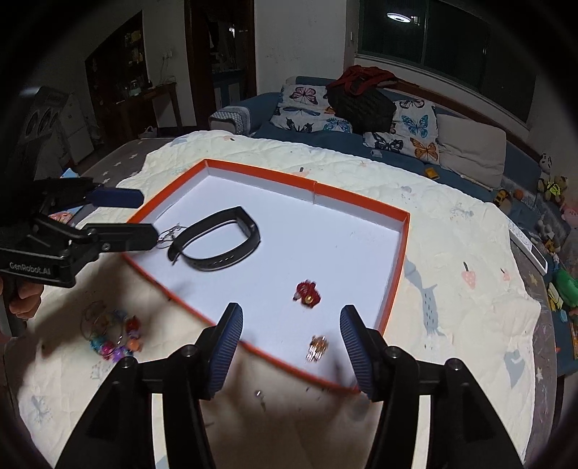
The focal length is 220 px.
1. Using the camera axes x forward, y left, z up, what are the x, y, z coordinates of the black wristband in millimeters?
[230, 79, 6]
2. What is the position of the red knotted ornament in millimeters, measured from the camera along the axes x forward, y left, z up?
[182, -15, -37]
